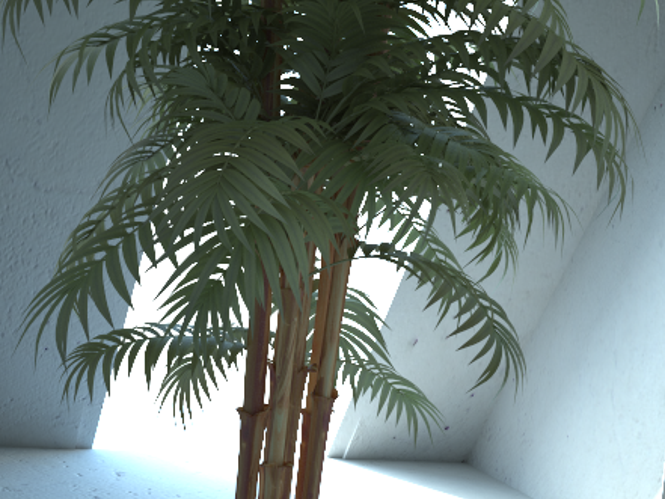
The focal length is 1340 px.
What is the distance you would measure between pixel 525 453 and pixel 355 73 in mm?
2239

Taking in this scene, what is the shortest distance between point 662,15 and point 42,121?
140 centimetres

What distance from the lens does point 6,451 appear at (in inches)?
136

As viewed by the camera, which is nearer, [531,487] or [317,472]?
[317,472]

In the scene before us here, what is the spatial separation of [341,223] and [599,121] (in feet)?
0.98

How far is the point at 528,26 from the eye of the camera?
1422 millimetres

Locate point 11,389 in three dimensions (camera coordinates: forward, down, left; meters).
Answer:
(3.39, 0.35, 0.80)

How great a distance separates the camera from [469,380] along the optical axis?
371 centimetres

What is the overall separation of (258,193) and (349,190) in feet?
0.89

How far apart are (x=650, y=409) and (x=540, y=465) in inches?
21.2

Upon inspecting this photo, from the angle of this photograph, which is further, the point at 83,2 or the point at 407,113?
the point at 83,2

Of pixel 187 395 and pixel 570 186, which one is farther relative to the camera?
pixel 570 186

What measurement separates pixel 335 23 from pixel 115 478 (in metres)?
1.94

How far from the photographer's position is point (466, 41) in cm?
156

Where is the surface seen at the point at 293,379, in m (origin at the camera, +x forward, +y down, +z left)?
(1.76, 0.17, 0.05)

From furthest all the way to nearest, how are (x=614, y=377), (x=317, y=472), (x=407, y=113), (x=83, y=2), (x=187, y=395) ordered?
(x=614, y=377)
(x=83, y=2)
(x=187, y=395)
(x=317, y=472)
(x=407, y=113)

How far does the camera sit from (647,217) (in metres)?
3.14

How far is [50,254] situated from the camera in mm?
3124

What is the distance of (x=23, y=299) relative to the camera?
3.20m

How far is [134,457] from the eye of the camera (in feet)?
11.6

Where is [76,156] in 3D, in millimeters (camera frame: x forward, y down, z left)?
(2958, -205, 561)

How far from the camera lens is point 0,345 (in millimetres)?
3284

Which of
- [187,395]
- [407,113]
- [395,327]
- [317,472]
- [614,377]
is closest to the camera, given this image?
[407,113]
